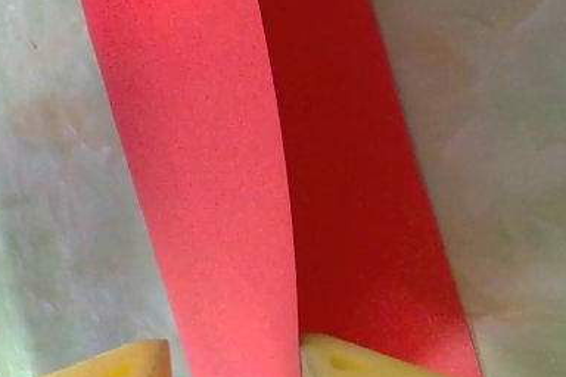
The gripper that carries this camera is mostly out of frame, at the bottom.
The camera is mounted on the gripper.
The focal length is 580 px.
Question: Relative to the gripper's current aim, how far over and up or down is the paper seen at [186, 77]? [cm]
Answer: left: 1.0, then up: 2.8

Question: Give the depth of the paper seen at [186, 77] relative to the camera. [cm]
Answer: 13.7

